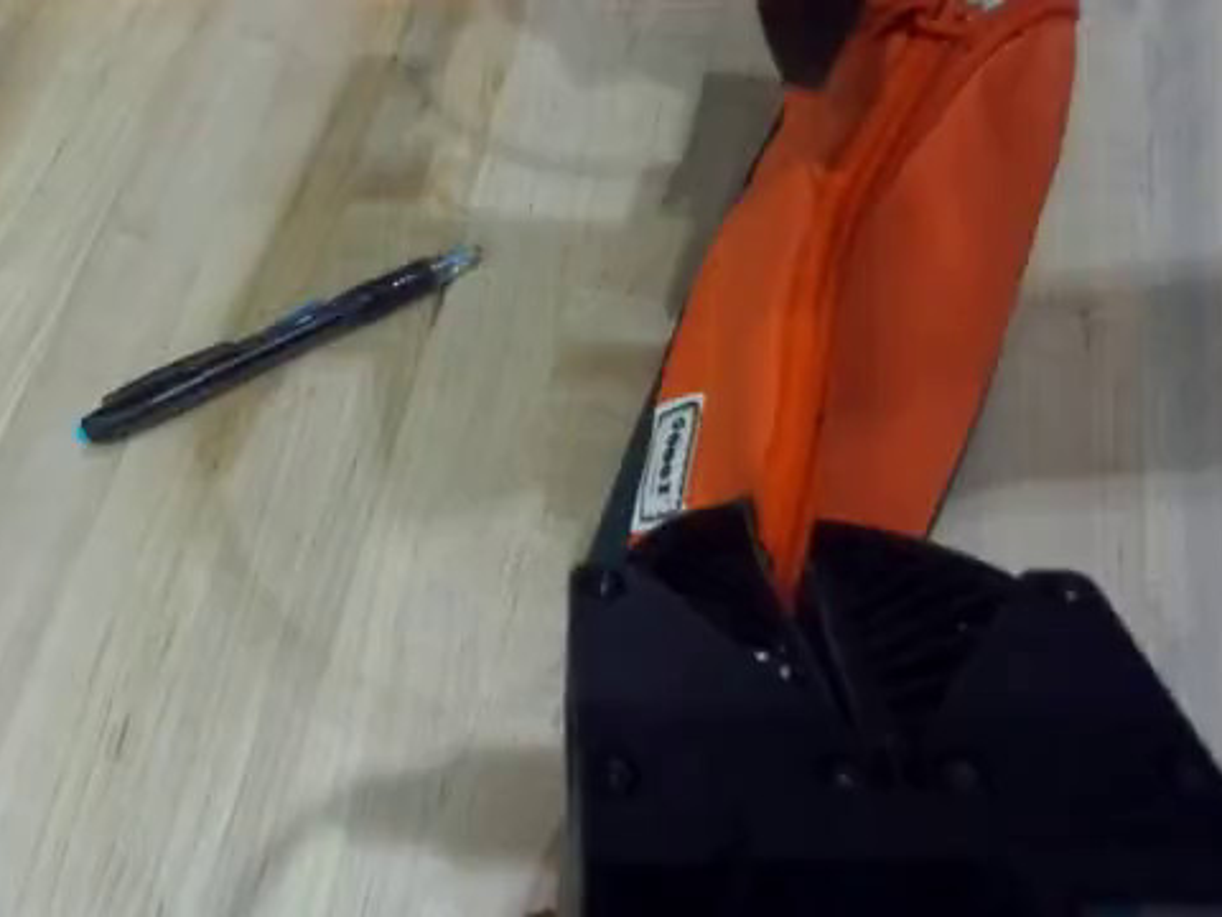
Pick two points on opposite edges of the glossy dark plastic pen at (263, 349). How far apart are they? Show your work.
True span ≈ 14.7 cm
Endpoints: (76, 432), (480, 255)
Apparent span = sqrt((480 - 76)^2 + (432 - 255)^2) = 441 px
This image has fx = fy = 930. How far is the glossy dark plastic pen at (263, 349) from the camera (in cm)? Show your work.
Depth = focal length * true span / apparent span = 930 * 14.7 / 441 = 31.0 cm
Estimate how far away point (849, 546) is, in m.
0.164
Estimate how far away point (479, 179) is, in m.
0.343
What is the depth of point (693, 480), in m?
0.222
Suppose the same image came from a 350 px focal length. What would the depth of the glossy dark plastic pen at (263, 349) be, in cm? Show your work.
Depth = focal length * true span / apparent span = 350 * 14.7 / 441 = 11.7 cm
